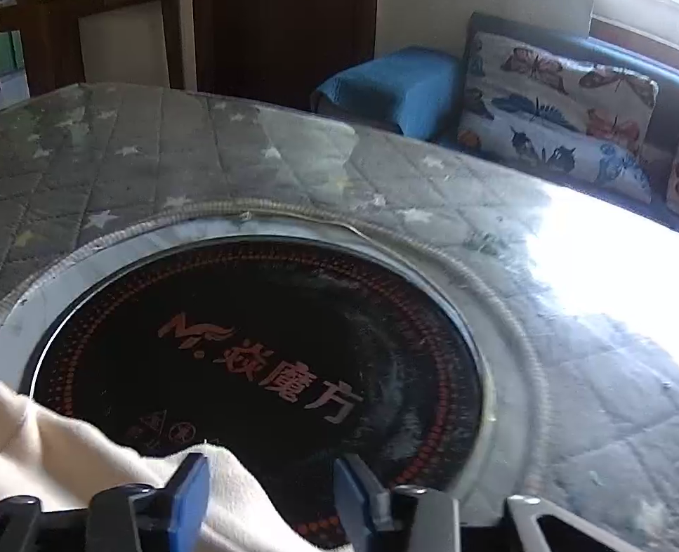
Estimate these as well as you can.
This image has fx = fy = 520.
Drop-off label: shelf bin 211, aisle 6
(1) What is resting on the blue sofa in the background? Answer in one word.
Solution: Cushion
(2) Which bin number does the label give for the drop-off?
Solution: The label gives bin 211.
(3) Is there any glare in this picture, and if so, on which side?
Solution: Yes, on the right side
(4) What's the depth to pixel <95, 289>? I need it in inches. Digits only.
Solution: 11.6
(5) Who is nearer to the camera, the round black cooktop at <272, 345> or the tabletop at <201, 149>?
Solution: round black cooktop
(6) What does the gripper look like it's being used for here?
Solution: Possibly wiping with a cloth
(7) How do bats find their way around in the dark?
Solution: Many bats use echolocation, making calls and listening for the echoes.
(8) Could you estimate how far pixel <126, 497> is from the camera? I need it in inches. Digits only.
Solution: 3.4
